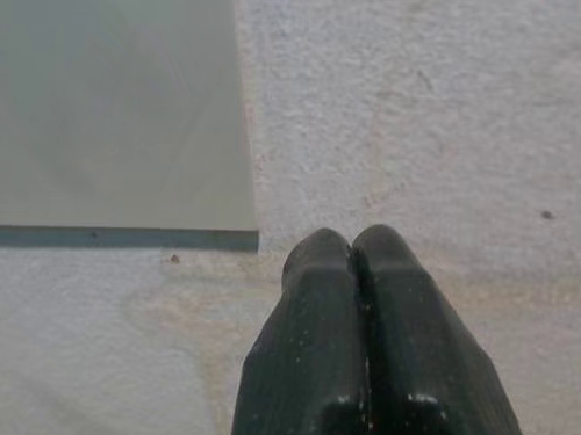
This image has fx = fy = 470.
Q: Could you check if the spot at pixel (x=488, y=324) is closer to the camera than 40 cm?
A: yes
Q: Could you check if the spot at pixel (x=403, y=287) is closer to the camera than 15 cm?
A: yes
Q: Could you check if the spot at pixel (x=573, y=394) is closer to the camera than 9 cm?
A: no
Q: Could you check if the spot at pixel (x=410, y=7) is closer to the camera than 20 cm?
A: yes
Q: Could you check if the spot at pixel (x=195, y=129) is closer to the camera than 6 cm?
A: no
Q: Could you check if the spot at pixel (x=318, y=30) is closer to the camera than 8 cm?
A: no
